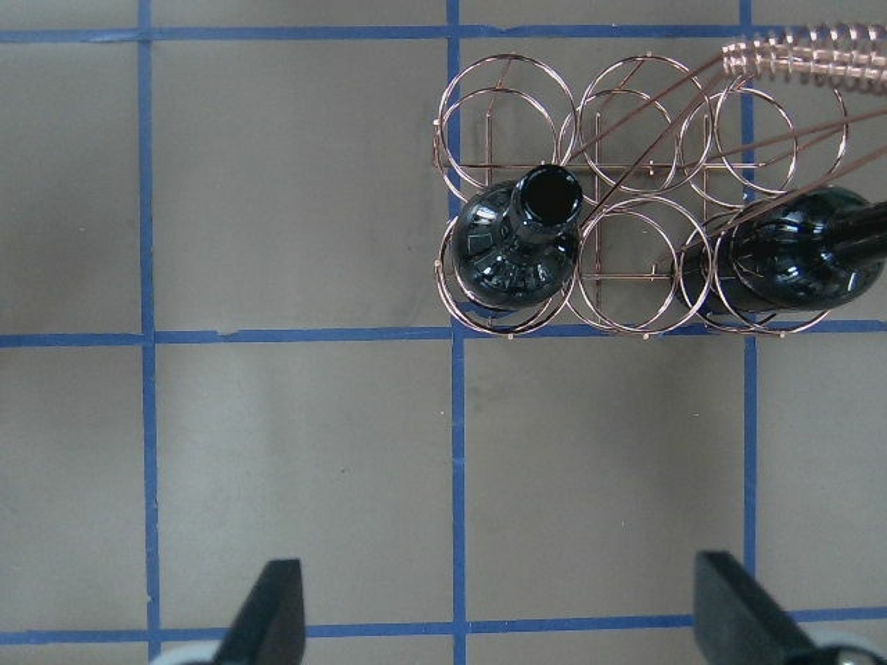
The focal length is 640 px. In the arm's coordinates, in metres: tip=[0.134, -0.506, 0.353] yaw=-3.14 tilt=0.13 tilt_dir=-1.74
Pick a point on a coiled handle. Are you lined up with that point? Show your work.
Coiled handle: at (841, 56)
Spot straight below the gripper: (454, 418)
Offset right in the picture ≈ 0.109 m
Offset up in the picture ≈ 0.141 m
Picture right, in the arm's axes = (cos(yaw), sin(yaw)) = (cos(-3.14), sin(-3.14)) = (-1.000, -0.002)
Picture up, in the arm's axes = (-sin(yaw), cos(yaw)) = (0.002, -1.000)
Move = offset right × picture right + offset up × picture up = 0.109 × (-1.000, -0.002) + 0.141 × (0.002, -1.000) = (-0.109, -0.141) m
Target = tip + move = (0.134, -0.506) + (-0.109, -0.141) = (0.025, -0.647) m
Length of the move = √((-0.109)² + (-0.141)²) = 0.178 m
Lined up (within 0.02 m)? 0.178 ≥ 0.02, so no
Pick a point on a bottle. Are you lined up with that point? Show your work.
Bottle: at (521, 215)
Spot straight below the gripper: (454, 418)
Offset right in the picture ≈ 0.022 m
Offset up in the picture ≈ 0.109 m
Picture right, in the arm's axes = (cos(yaw), sin(yaw)) = (cos(-3.14), sin(-3.14)) = (-1.000, -0.002)
Picture up, in the arm's axes = (-sin(yaw), cos(yaw)) = (0.002, -1.000)
Move = offset right × picture right + offset up × picture up = 0.022 × (-1.000, -0.002) + 0.109 × (0.002, -1.000) = (-0.022, -0.109) m
Target = tip + move = (0.134, -0.506) + (-0.022, -0.109) = (0.112, -0.615) m
Length of the move = √((-0.022)² + (-0.109)²) = 0.111 m
Lined up (within 0.02 m)? 0.111 ≥ 0.02, so no
